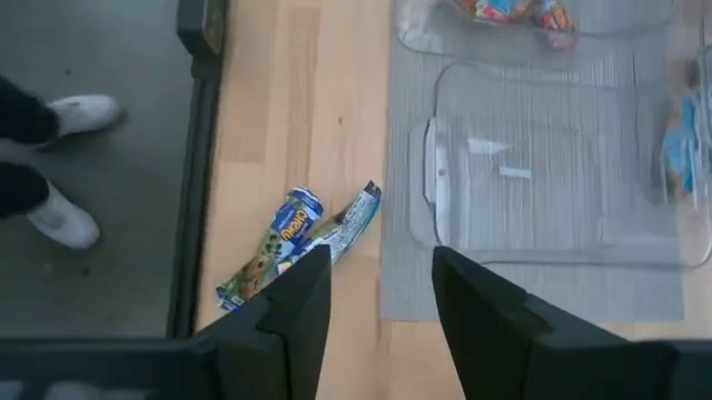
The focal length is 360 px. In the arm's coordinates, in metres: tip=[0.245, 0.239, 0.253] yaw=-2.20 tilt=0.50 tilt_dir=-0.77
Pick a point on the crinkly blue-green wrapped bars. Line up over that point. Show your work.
Crinkly blue-green wrapped bars: pixel (296, 240)
Where the gripper would land: (341, 250)
Offset right in the picture ≈ -0.047 m
Offset up in the picture ≈ 0.010 m
Picture right, in the arm's axes = (cos(yaw), sin(yaw)) = (cos(-2.20), sin(-2.20)) = (-0.589, -0.808)
Picture up, in the arm's axes = (-sin(yaw), cos(yaw)) = (0.808, -0.589)
Move = offset right * picture right + offset up * picture up = -0.047 * (-0.589, -0.808) + 0.010 * (0.808, -0.589) = (0.036, 0.032) m
Goal = tip + move = (0.245, 0.239) + (0.036, 0.032) = (0.281, 0.271) m
Length of the move = sqrt(0.036^2 + 0.032^2) = 0.048 m
Already lined up (within 0.02 m)? 0.048 >= 0.02, so no
